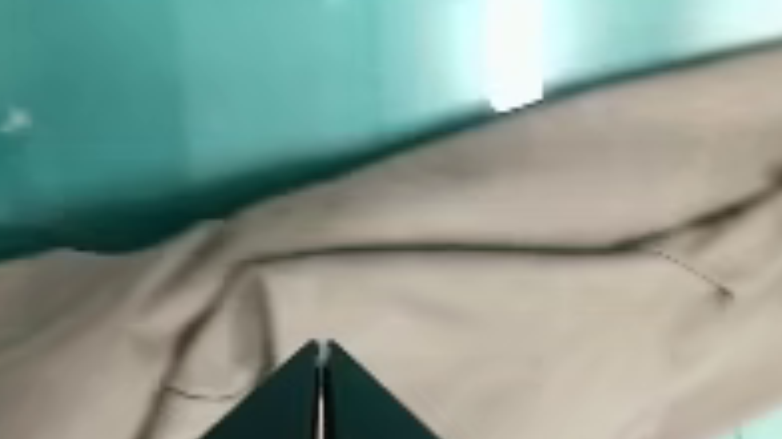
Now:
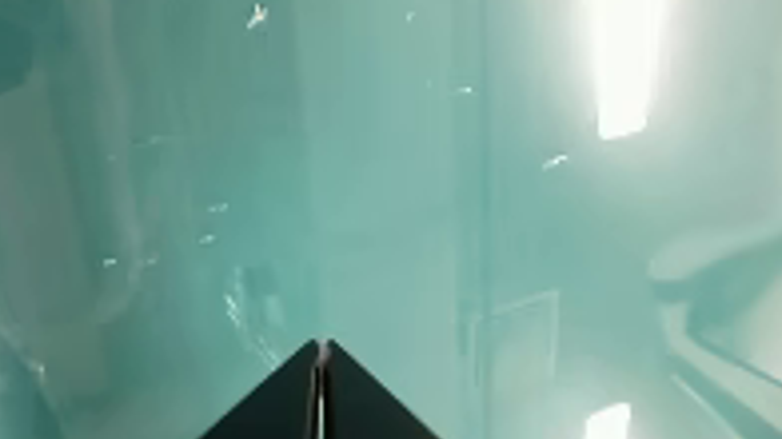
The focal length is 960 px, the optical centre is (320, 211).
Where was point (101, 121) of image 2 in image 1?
out of view
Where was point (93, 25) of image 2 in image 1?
out of view
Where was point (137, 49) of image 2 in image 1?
out of view
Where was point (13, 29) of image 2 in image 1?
out of view
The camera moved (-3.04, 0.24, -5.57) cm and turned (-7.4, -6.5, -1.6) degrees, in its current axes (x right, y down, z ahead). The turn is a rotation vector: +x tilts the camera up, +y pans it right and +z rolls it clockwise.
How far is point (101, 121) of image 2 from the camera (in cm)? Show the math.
In image 1: out of view, so can't triangulate
Estimated depth ≈ 29.8 cm
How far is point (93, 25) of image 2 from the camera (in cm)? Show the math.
In image 1: out of view, so can't triangulate
Estimated depth ≈ 28.7 cm
